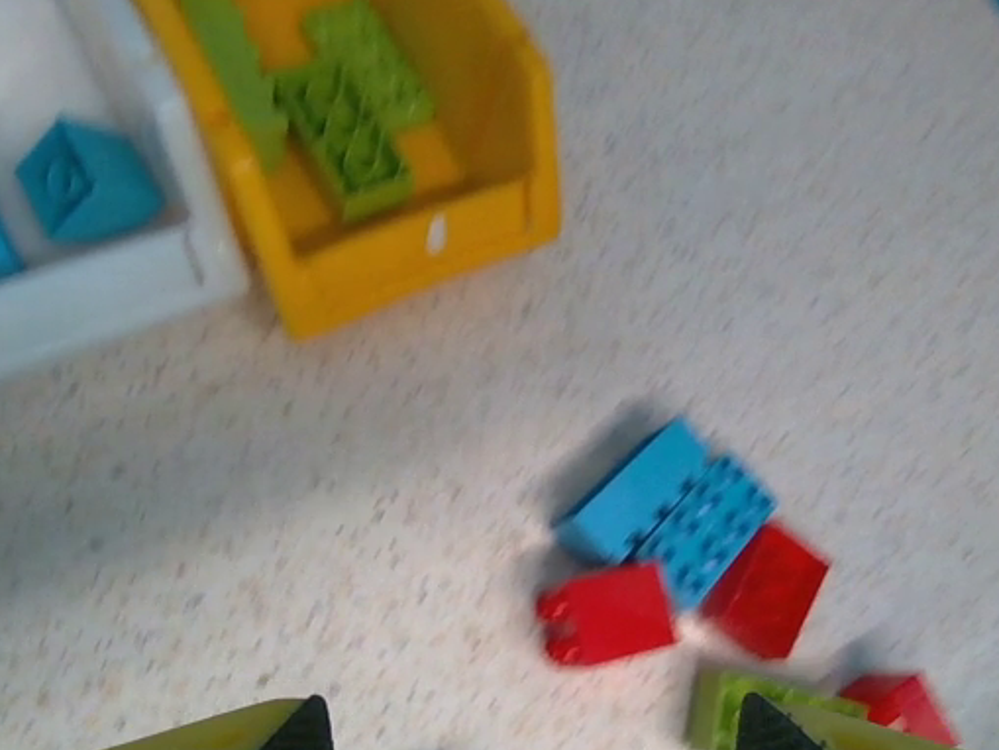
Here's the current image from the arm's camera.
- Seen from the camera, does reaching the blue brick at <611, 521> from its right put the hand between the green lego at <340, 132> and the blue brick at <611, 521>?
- no
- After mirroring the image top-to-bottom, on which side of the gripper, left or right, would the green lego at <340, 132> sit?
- left
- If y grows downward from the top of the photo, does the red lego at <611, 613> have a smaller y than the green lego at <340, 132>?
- no
